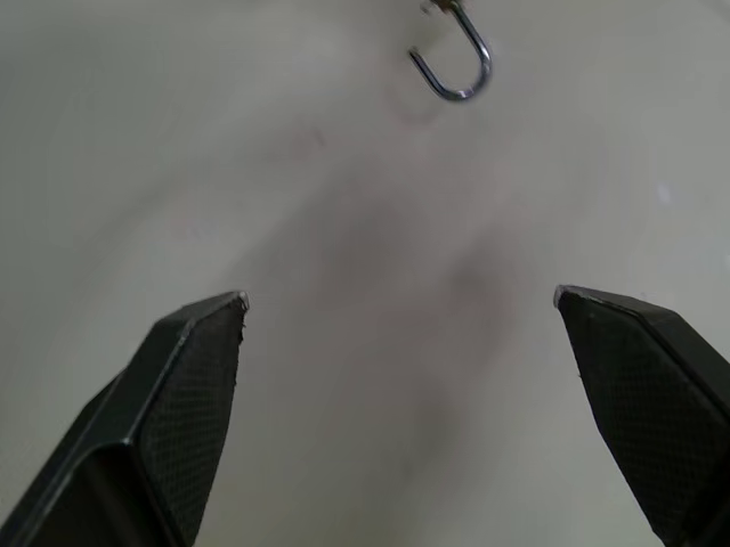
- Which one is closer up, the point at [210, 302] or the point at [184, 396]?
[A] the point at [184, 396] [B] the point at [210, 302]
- A
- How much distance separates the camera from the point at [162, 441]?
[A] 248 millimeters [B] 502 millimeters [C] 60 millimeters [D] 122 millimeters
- C
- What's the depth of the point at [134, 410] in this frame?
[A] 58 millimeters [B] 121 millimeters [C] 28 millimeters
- A
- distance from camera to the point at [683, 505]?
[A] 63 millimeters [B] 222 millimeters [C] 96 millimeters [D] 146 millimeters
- A
